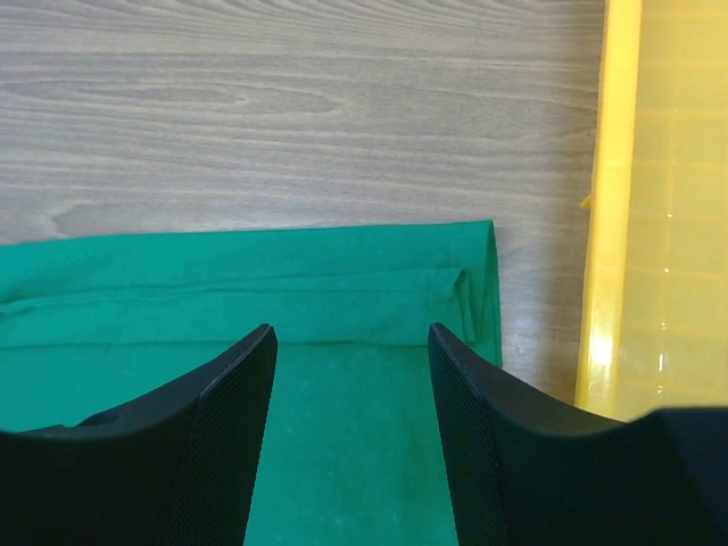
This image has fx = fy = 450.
The hem at (341, 286) from the surface at (410, 90), distance?
(1) 234 millimetres
(2) 122 millimetres

(2)

Looking at this photo, what's the depth of the hem at (341, 286)?
(1) 252 millimetres
(2) 155 millimetres
(3) 410 millimetres
(4) 668 millimetres

(1)

Which is further into the scene, the surface at (441, 155) or the surface at (261, 429)?
(1) the surface at (441, 155)
(2) the surface at (261, 429)

(1)

Quick one: depth of the surface at (182, 116)?
(1) 163 millimetres
(2) 299 millimetres

(2)

Where along the depth axis is the surface at (410, 90), counting from the camera?
(1) 491 millimetres
(2) 265 millimetres

(2)

